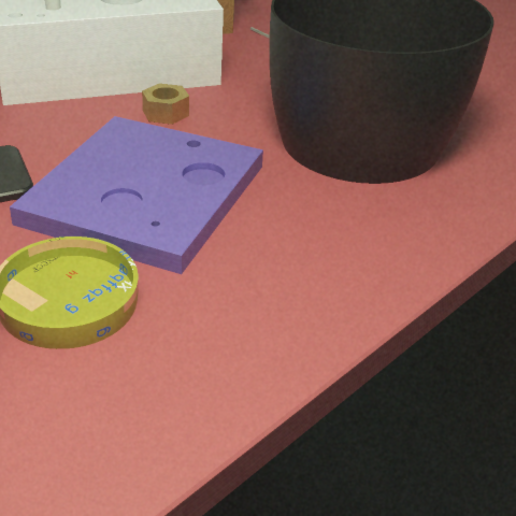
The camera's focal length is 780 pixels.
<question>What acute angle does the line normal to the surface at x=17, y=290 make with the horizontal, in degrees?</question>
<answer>90</answer>
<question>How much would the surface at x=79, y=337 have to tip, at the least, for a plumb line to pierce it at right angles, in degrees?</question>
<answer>86</answer>
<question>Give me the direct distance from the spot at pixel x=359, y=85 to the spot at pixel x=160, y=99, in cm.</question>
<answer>20</answer>
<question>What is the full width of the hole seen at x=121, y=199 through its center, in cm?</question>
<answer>3</answer>
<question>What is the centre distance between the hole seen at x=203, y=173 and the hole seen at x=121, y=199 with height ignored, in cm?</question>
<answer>7</answer>
